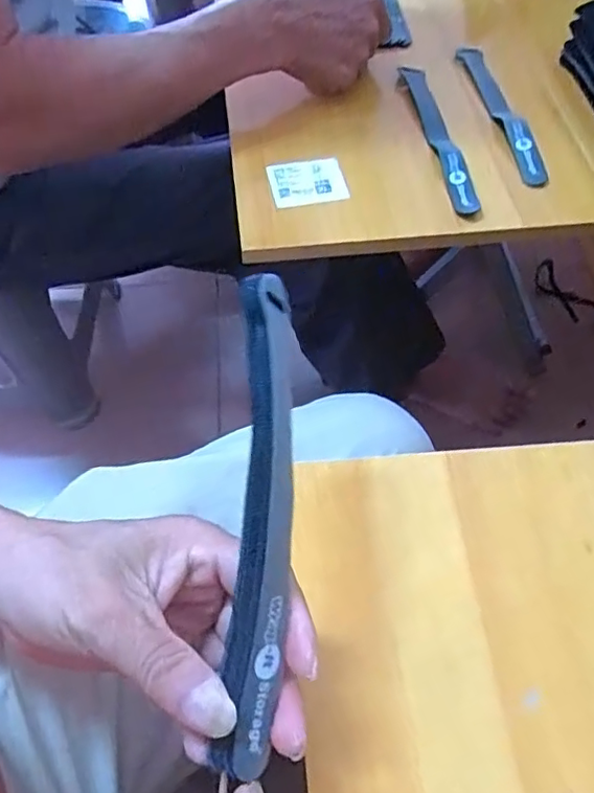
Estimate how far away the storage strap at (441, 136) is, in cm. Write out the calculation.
Endpoints: (409, 67), (472, 216)
Real span ≈ 14.1 cm
Span in the image = √((472 − 409)² + (216 − 67)²) = 162 px
Focal length ≈ 590 px
Depth = focal length × real span / span in the image = 590 × 14.1 / 162 = 51.4 cm
